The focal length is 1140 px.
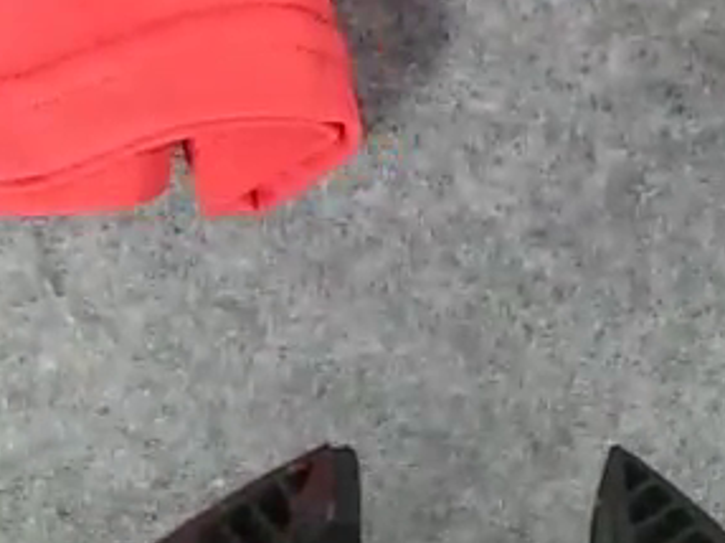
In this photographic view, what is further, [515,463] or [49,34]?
[515,463]

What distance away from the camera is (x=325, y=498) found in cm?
12.5

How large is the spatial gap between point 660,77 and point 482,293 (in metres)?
0.057

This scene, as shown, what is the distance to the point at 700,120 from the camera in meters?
0.234

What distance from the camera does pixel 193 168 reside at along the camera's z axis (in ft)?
0.721

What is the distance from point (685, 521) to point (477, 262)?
127 millimetres

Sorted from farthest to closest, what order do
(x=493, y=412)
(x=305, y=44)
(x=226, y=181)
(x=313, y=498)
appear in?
(x=493, y=412) → (x=226, y=181) → (x=305, y=44) → (x=313, y=498)

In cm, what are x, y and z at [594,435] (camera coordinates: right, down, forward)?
(5.1, 3.6, 24.6)

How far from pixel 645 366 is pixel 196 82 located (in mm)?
115

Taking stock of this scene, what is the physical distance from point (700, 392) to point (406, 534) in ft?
0.235

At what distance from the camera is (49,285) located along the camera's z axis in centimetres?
23.8

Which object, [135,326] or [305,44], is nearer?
[305,44]

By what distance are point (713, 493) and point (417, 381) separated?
0.235ft

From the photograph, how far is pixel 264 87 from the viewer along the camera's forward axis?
0.186 meters

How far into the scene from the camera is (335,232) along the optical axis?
23.6 cm

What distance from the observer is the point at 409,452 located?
24.5 centimetres

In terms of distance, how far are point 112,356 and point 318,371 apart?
0.139ft

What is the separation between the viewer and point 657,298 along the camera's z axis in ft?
0.789

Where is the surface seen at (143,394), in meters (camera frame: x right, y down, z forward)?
(-0.046, 0.026, 0.242)

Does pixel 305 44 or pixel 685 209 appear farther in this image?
pixel 685 209

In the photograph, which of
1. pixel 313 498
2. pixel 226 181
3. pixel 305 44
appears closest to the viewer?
pixel 313 498

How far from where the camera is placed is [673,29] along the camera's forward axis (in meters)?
0.230

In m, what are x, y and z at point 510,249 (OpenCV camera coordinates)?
(0.031, -0.005, 0.238)
